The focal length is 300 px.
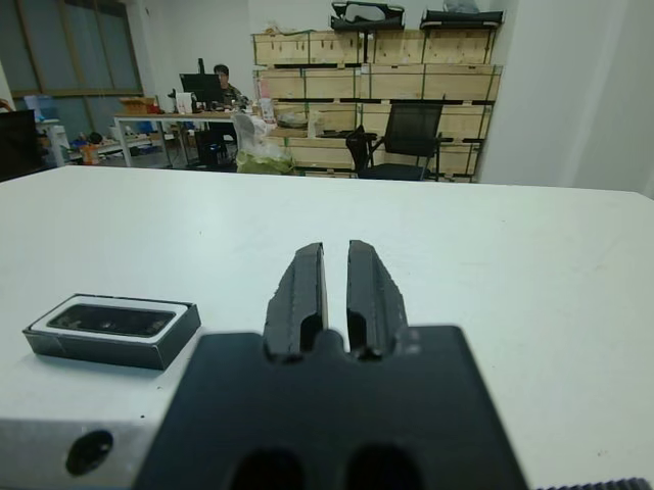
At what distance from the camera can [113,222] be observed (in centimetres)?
44.7

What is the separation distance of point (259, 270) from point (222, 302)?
62mm

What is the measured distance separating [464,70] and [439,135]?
0.50m

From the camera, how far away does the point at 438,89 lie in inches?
97.51

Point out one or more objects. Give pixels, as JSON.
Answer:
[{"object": "person", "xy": [226, 86]}]

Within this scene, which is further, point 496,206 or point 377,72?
point 377,72

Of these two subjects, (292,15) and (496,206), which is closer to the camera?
(496,206)

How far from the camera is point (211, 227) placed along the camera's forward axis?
0.43 meters

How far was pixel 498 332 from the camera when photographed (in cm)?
23.9

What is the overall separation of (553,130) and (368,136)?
1.28 metres

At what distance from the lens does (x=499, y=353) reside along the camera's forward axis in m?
0.22

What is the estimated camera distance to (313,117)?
274.5cm

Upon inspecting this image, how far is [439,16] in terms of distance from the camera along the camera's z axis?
2.29m

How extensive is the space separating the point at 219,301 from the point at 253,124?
262.7cm

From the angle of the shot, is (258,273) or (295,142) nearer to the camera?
(258,273)

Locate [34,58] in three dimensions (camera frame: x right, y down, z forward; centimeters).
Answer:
(-344.7, -231.4, 324.5)

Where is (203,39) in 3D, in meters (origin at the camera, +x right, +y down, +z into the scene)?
(-1.652, -2.756, 3.711)

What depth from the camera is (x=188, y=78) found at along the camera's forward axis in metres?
3.45
